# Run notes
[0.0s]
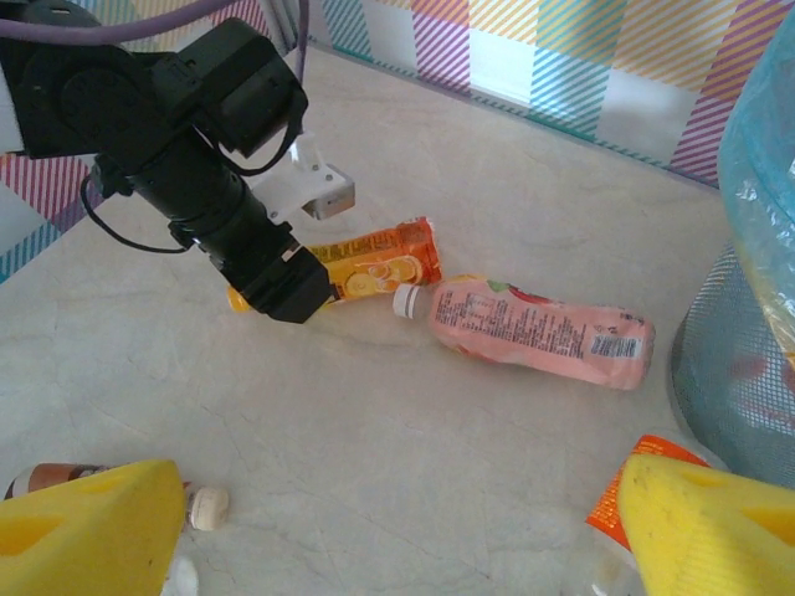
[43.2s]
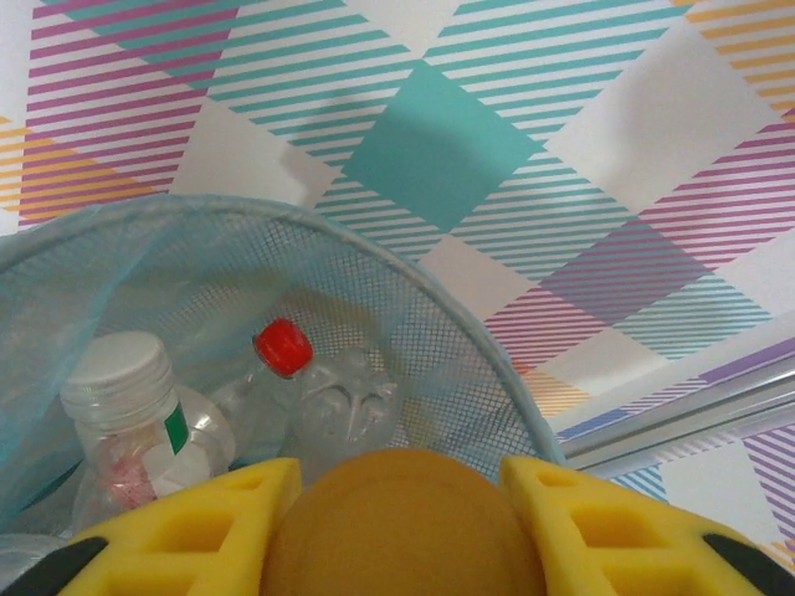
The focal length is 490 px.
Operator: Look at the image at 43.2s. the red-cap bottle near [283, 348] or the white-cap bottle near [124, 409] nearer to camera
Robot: The white-cap bottle.
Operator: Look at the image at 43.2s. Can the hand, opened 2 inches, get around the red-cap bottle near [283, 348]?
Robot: Yes.
